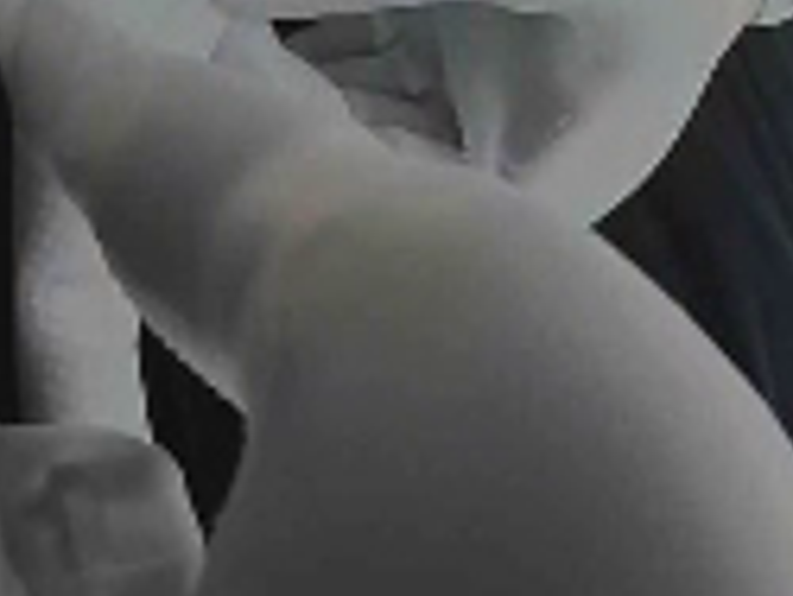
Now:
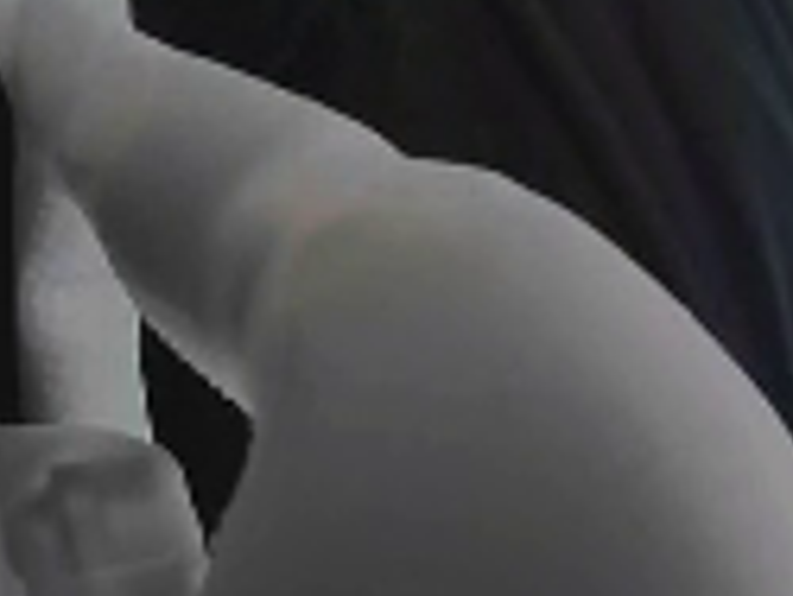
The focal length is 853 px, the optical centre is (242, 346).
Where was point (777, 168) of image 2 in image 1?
[765, 270]
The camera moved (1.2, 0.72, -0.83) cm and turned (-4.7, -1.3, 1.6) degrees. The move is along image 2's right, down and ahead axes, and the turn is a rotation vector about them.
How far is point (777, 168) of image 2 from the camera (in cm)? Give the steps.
In image 1: (765, 270)
Lens distortion: too large to triangulate
Depth ≈ 127.0 cm
